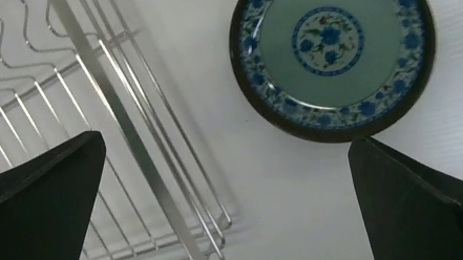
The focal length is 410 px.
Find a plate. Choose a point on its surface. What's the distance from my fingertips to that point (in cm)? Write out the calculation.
Where the fingertips would meet: at (223, 143), depth ≈ 14.9 cm
Plate: at (332, 42), depth ≈ 32.0 cm
Ahead = object depth - fingertip depth = 32.0 - 14.9 = 17.1 cm
Right of the fingertips ≈ 8.1 cm
Down from the fingertips ≈ -5.3 cm
Straight-line distance = √(ahead² + right² + down²) = √(17.1² + 8.1² + (-5.3)²) = 19.6 cm
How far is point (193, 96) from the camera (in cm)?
37.2
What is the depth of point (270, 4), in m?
0.327
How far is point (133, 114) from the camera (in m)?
0.400
